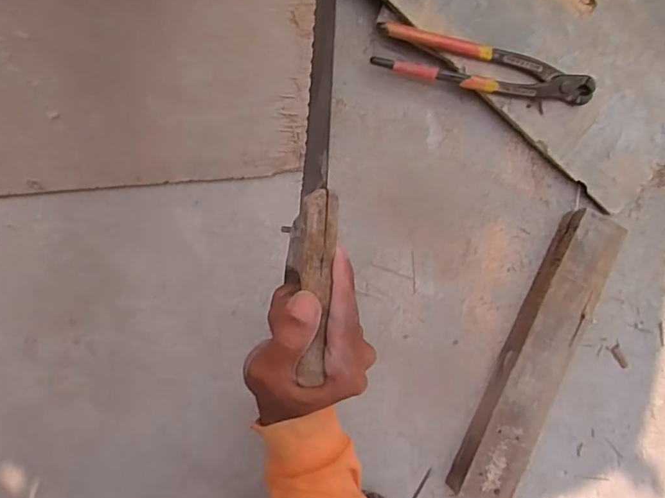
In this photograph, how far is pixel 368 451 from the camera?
0.497 metres

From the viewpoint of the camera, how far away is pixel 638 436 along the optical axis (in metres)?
0.516

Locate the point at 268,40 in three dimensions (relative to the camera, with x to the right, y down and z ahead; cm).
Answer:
(-4.7, -16.0, 38.5)

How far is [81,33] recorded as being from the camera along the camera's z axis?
0.368 meters

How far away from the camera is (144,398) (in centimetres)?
50.2

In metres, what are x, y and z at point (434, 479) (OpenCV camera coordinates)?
(0.106, 0.235, 0.504)

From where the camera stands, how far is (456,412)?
0.511 m

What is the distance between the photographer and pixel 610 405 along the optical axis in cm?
51.7

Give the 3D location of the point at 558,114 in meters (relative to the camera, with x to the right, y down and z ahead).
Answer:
(0.234, -0.139, 0.488)

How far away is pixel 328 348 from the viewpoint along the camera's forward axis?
31.5cm

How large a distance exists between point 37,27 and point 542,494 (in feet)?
1.984

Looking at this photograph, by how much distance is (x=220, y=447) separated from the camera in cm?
50.2

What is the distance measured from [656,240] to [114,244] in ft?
1.899

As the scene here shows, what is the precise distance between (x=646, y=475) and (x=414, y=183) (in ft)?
1.338

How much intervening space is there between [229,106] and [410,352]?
0.966 feet

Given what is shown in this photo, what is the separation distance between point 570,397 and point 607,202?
214 mm

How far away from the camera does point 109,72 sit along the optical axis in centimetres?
39.6

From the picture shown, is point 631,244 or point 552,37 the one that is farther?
point 631,244

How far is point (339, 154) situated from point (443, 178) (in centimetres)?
11.3
